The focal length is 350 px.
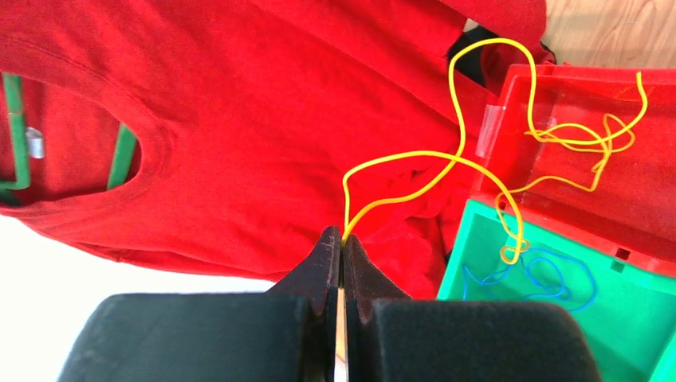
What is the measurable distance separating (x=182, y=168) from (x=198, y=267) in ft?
0.656

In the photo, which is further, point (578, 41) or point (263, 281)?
point (263, 281)

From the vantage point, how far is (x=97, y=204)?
0.322 m

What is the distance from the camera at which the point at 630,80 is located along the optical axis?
220 millimetres

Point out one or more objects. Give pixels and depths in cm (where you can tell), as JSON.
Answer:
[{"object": "yellow cable", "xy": [415, 157]}, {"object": "blue cable", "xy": [550, 254]}, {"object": "red bin", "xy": [574, 73], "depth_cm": 24.7}, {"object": "green bin", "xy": [487, 227]}]

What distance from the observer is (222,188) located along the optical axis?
1.188 ft

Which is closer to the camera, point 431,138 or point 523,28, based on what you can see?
point 523,28

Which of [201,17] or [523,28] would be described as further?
[523,28]

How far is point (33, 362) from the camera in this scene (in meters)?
0.439

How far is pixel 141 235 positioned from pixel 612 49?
1.654 feet

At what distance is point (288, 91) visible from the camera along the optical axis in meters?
0.269

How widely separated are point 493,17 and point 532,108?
4.43 inches

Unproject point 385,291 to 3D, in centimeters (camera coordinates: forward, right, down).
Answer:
(8.4, 1.0, 2.4)

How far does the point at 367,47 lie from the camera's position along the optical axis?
0.220 meters

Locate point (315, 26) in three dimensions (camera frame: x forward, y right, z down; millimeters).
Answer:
(205, -17, -101)

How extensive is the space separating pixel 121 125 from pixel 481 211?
302 millimetres

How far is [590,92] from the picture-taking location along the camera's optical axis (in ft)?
0.907

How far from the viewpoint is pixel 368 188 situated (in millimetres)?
451
